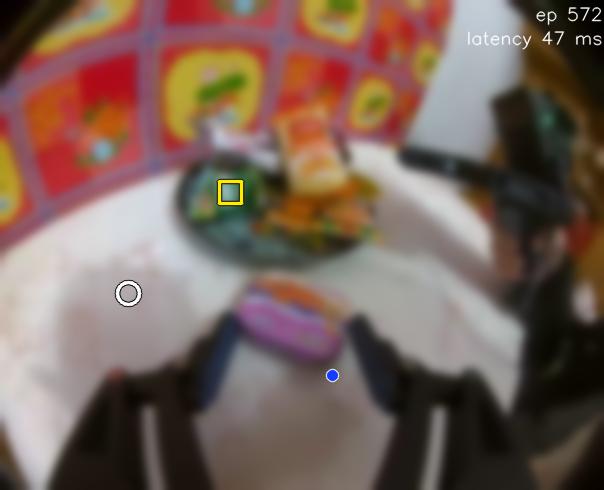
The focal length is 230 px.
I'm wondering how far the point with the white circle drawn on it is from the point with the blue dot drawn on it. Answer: 135 mm
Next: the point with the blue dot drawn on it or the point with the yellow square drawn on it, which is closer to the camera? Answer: The point with the blue dot drawn on it
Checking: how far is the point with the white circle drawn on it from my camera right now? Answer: 121 mm
